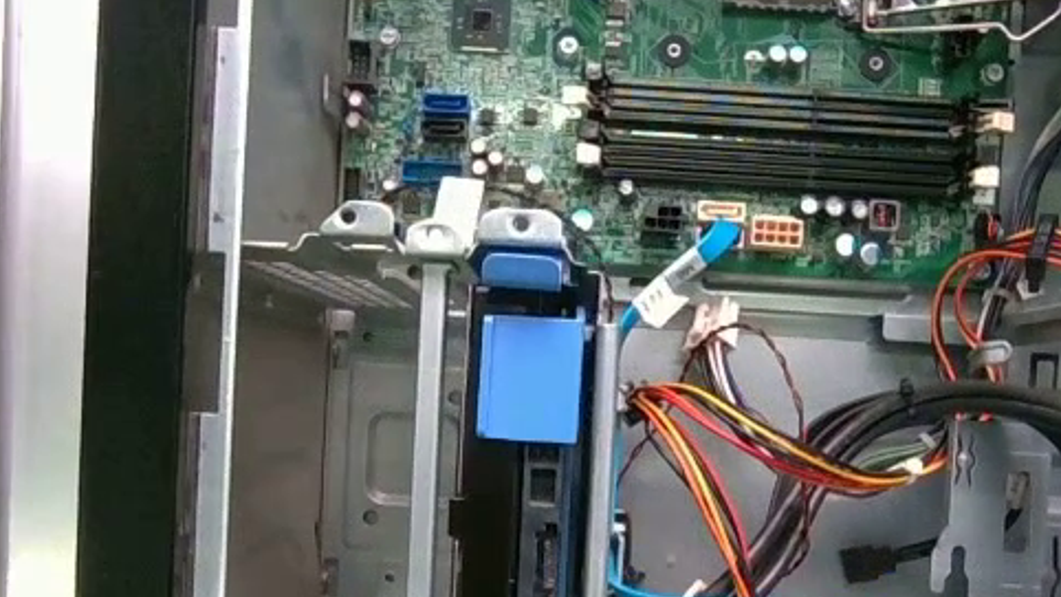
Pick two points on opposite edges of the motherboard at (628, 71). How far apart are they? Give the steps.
Actual size ≈ 24.3 cm
Endpoints: (349, 63), (1009, 83)
Size in pixels = √((1009 - 349)² + (83 - 63)²) = 660 px
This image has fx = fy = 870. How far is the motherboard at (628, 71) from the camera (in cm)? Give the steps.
Distance = focal length × actual size / size in pixels = 870 × 24.3 / 660 = 32.0 cm
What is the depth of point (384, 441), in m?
0.338
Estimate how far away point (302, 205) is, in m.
0.289
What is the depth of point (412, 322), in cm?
33.3
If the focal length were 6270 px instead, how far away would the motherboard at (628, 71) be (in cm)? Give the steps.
Distance = focal length × actual size / size in pixels = 6270 × 24.3 / 660 = 230.8 cm
